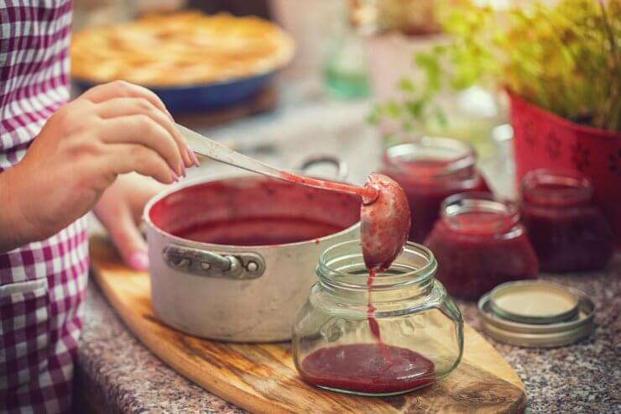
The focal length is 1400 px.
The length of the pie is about 263 mm.
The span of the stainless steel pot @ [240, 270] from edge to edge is 167 mm.
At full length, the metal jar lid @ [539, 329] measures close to 83 mm.
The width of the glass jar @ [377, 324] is 115 mm.
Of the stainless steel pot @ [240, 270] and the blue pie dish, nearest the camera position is the stainless steel pot.
